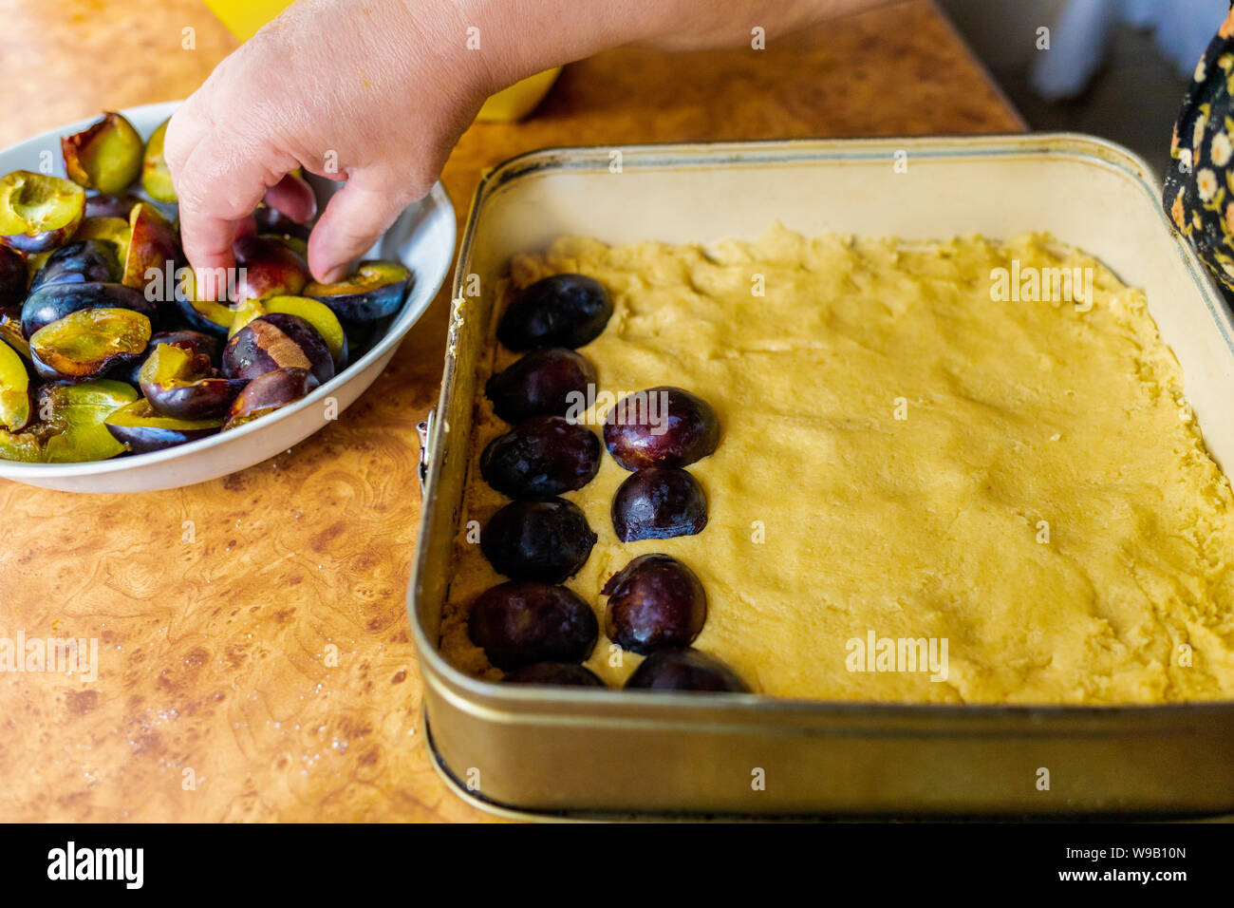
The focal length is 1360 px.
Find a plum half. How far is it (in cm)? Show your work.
Position in the image: (77, 302)
Endpoints: (21, 309), (143, 295)
Apparent span = sqrt((143 - 21)^2 + (309 - 295)^2) = 123 px
Physical span: about 4.3 cm
Depth = focal length * physical span / apparent span = 1360 * 4.3 / 123 = 47.5 cm
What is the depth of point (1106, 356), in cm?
50.5
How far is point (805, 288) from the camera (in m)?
0.531
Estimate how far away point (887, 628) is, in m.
0.422
